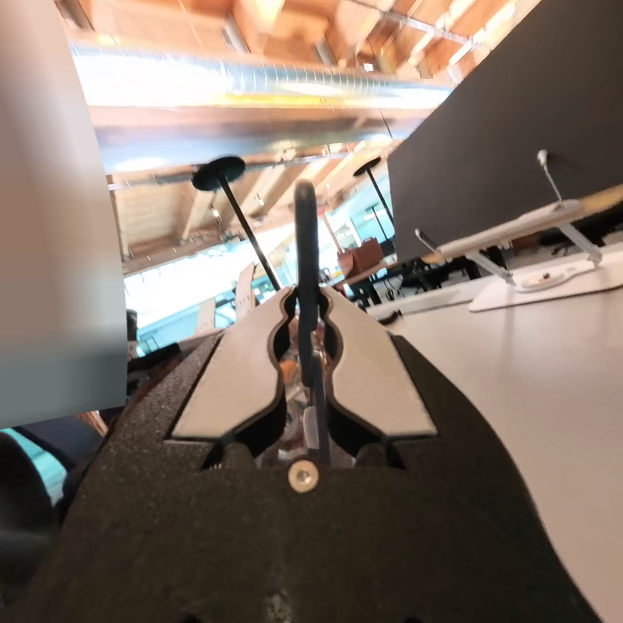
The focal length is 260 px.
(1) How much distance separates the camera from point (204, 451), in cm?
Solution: approx. 6.0 centimeters
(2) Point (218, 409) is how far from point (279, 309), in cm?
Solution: approx. 5.0 centimeters
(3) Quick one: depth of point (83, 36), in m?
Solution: approx. 1.539 meters
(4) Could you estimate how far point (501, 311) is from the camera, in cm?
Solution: approx. 47.6 centimeters
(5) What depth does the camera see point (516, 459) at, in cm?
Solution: approx. 21.2 centimeters
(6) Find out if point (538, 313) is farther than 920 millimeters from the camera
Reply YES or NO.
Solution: NO
